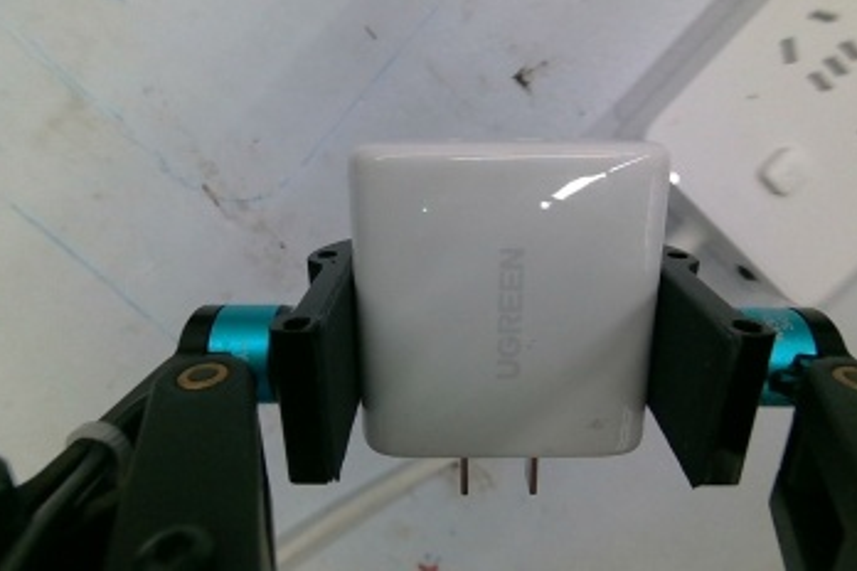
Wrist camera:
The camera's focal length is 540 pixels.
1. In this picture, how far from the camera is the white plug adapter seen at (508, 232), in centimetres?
I'd say 8.2 centimetres.
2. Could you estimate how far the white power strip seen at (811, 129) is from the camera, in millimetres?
It's about 170 millimetres away.
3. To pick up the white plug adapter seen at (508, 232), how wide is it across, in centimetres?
roughly 4.8 centimetres
